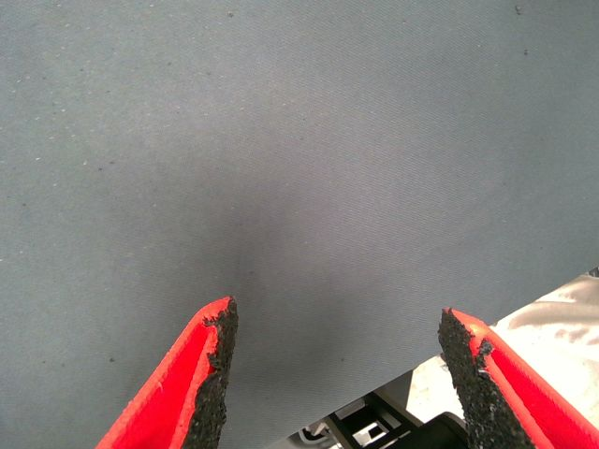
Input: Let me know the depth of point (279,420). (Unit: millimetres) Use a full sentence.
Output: Looking through the camera, point (279,420) is about 184 millimetres away.
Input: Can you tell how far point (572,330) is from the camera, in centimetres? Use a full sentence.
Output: Seen from the camera, point (572,330) lies at a depth of 119.0 centimetres.
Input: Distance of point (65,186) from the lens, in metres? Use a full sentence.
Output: From the lens, point (65,186) is about 0.139 metres away.
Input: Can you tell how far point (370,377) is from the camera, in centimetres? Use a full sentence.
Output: Relative to the camera, point (370,377) sits at a depth of 19.8 centimetres.
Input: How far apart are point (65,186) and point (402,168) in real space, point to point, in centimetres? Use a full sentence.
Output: Between point (65,186) and point (402,168), the distance is 15.1 centimetres.
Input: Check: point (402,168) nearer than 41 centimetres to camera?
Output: yes
